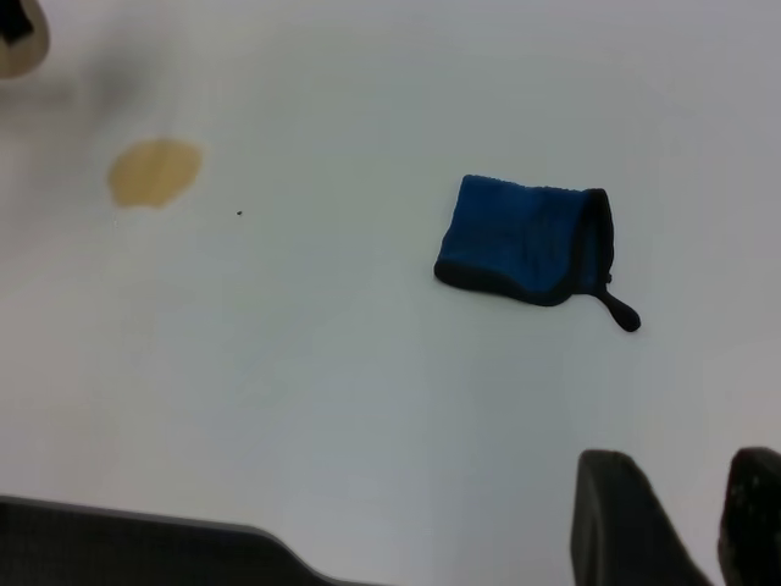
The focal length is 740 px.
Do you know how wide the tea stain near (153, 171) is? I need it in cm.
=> Just about 7.2 cm.
